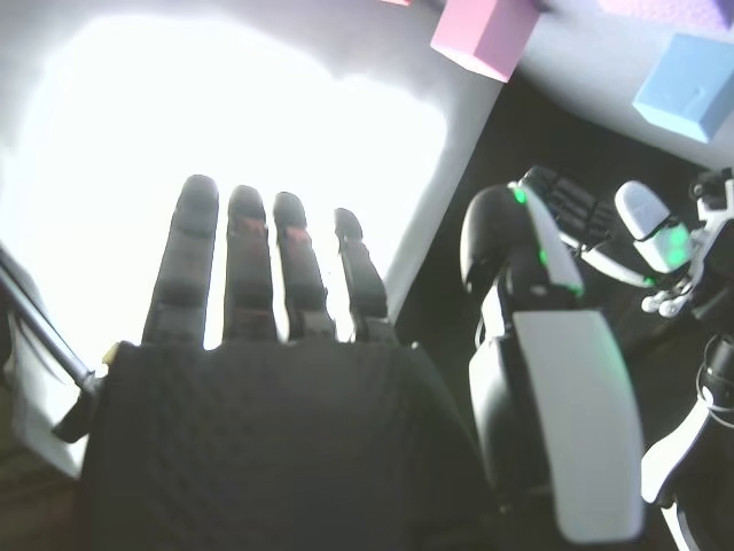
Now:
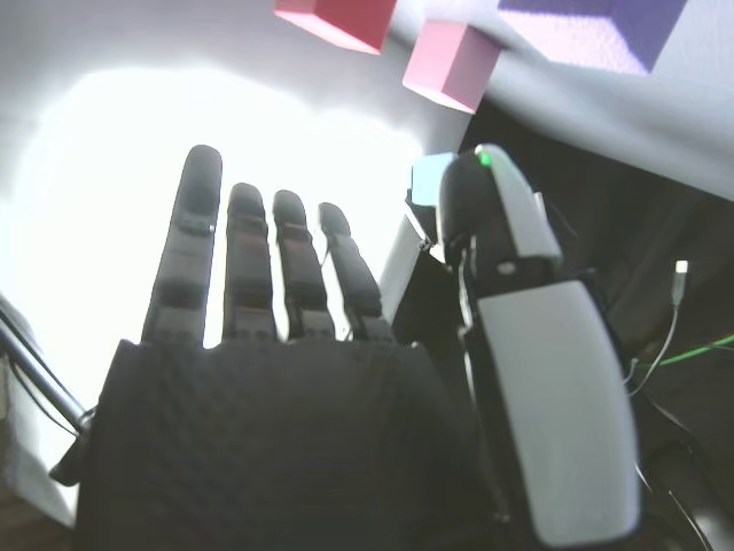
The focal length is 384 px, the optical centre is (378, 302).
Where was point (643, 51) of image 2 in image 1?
[727, 3]
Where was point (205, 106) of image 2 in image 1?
[218, 61]
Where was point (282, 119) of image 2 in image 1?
[299, 80]
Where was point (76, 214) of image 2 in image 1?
[81, 171]
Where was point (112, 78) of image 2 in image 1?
[120, 26]
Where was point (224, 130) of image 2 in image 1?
[237, 88]
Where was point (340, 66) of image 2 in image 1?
[363, 24]
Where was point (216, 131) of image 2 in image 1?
[228, 89]
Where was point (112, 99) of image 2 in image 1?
[120, 49]
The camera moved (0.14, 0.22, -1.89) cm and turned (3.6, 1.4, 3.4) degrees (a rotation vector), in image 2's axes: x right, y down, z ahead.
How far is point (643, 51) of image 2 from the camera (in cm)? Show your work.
In image 1: (727, 3)
Lens distortion: too large to triangulate
Depth ≈ 15.0 cm
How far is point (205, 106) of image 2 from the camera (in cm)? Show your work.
In image 1: (218, 61)
Lens distortion: small
Without the rotation = (218, 61) rotated by (-3.6, -1.4, -3.4) degrees = (200, 101)
Disparity in x = 200 - 205 = -5 px, too small to triangulate
Depth ≈ 46.4 cm
